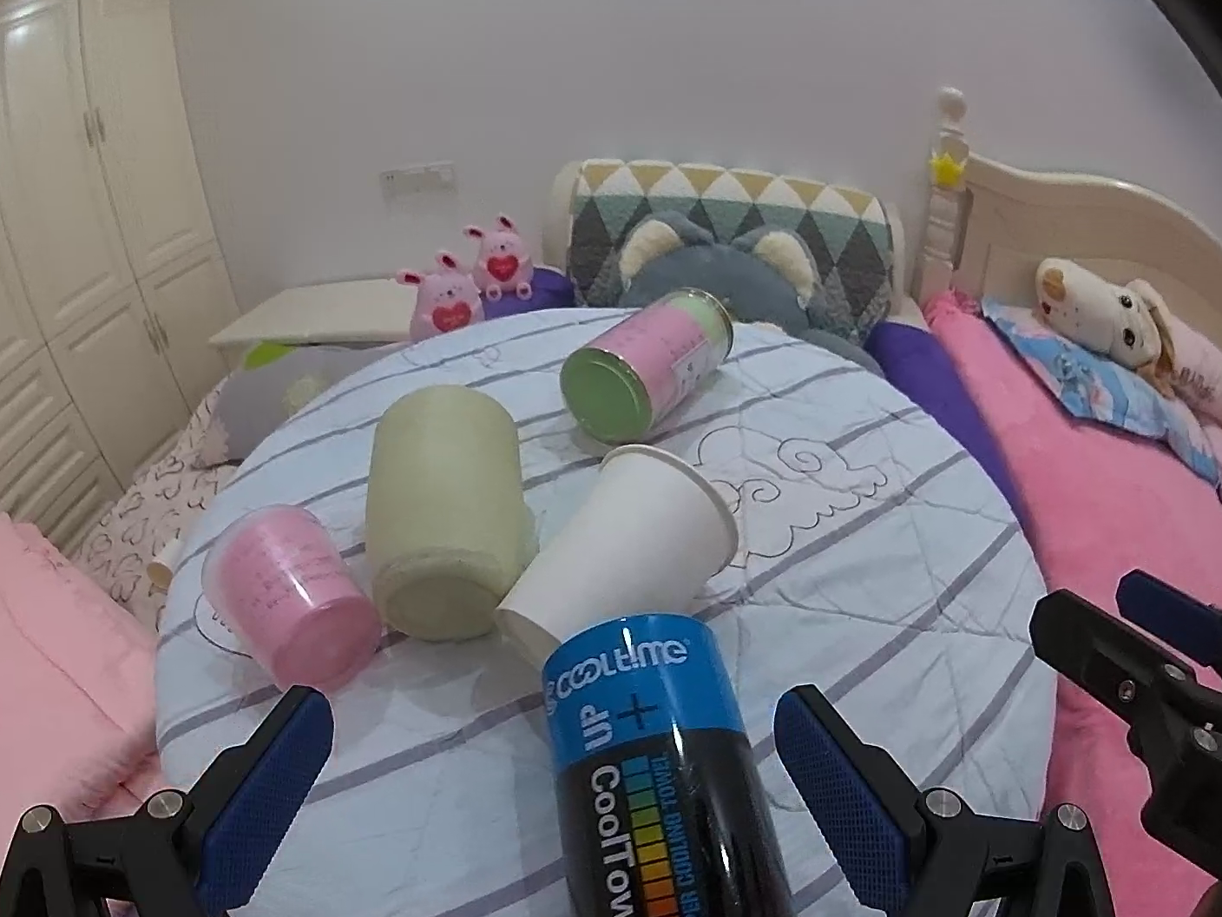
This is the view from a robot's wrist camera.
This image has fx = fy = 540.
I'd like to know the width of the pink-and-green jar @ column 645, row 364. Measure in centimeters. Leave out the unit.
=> 6
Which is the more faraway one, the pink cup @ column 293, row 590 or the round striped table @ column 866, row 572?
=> round striped table
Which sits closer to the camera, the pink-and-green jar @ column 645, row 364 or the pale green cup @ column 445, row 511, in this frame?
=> pale green cup
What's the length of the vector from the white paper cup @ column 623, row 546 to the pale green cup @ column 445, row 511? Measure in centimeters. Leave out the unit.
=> 7
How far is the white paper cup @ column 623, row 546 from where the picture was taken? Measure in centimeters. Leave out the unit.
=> 20
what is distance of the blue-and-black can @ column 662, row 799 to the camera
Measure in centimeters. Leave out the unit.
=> 13
